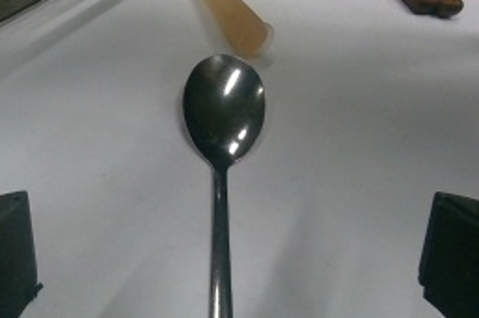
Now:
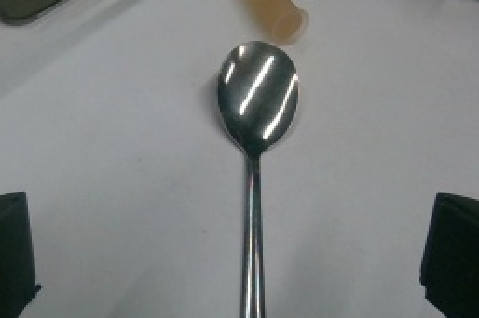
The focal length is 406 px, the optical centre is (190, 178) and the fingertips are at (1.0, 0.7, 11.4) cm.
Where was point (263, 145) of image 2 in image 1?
[230, 160]
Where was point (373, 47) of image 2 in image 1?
[336, 60]
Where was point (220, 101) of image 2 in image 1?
[187, 115]
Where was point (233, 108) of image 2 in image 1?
[200, 123]
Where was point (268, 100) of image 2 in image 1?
[234, 113]
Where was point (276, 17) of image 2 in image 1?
[242, 31]
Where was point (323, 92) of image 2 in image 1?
[289, 103]
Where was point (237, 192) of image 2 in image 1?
[205, 206]
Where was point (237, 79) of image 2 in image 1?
[203, 92]
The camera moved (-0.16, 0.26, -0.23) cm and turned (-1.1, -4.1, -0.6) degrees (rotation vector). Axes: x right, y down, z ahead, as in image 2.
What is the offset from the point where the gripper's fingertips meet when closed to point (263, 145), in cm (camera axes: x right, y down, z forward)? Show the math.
Match in image 1: (230, 160)
Lens distortion: small
With the camera's turn undone = (230, 160) rotated by (1.1, 4.1, 0.6) degrees = (260, 153)
Disparity in y = 153 − 145 = 8 px, too small to triangulate
Estimated depth ≈ 16.8 cm
Right of the camera = (x − centre x) × depth ÷ focal length = (263 − 190) × 16.8 ÷ 406 = 3.0 cm
Down from the camera = (y − centre y) × depth ÷ focal length = (145 − 178) × 16.8 ÷ 406 = -1.4 cm
Offset = (right, down, depth) − fingertips = (3.0, -1.4, 16.8) − (1.0, 0.7, 11.4) = (2.0, -2.1, 5.4) cm
Between the fingers? no
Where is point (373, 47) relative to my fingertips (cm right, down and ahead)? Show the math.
Match in image 1: (336, 60)
Lens distortion: small
With the camera's turn undone = (336, 60) rotated by (1.1, 4.1, 0.6) degrees = (372, 50)
Disparity in y = 50 − 47 = 3 px, too small to triangulate
Estimated depth ≈ 22.4 cm
Right of the camera = (x − centre x) × depth ÷ focal length = (373 − 190) × 22.4 ÷ 406 = 10.1 cm
Down from the camera = (y − centre y) × depth ÷ focal length = (47 − 178) × 22.4 ÷ 406 = -7.2 cm
Offset = (right, down, depth) − fingertips = (10.1, -7.2, 22.4) − (1.0, 0.7, 11.4) = (9.1, -7.9, 11.0) cm
Between the fingers? no
